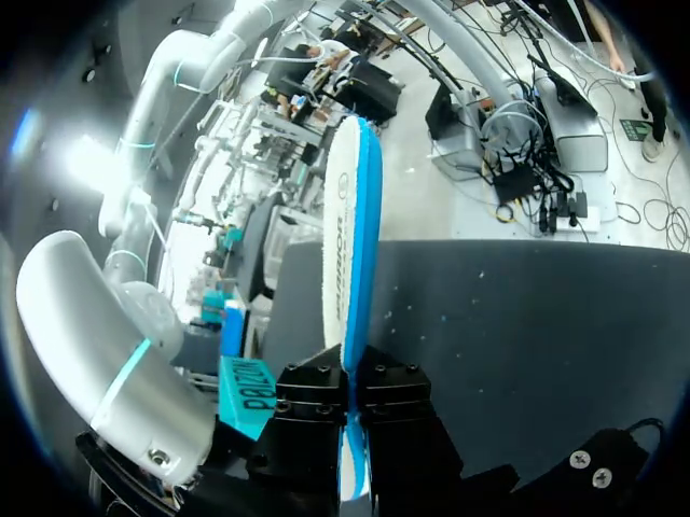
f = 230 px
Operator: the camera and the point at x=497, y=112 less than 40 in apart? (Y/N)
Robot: Y
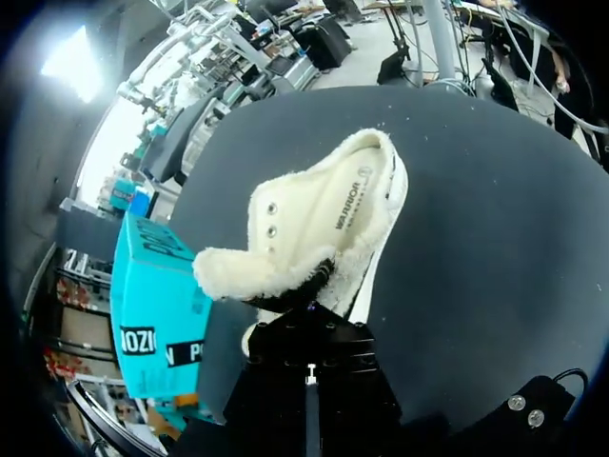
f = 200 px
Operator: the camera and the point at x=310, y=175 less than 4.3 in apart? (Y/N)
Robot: N
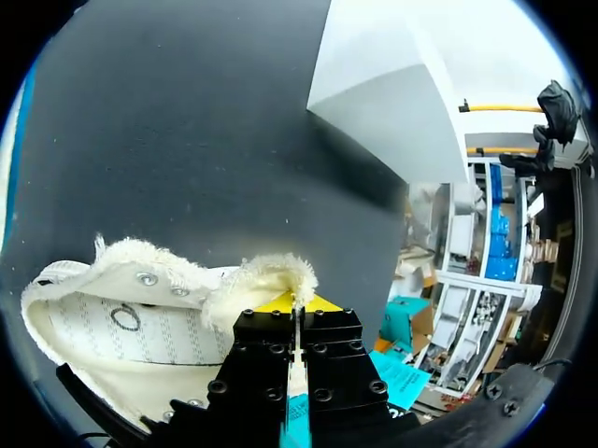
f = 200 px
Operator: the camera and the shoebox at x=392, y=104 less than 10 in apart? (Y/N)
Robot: Y
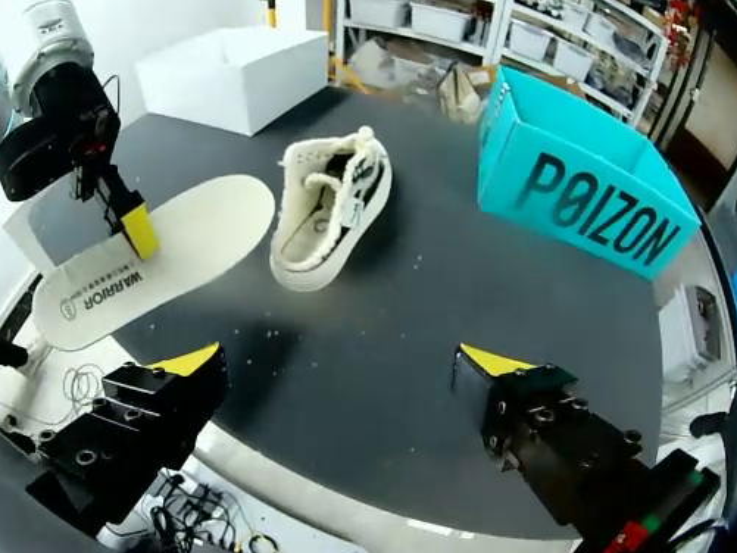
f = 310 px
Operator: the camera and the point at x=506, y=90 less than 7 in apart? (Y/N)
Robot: N
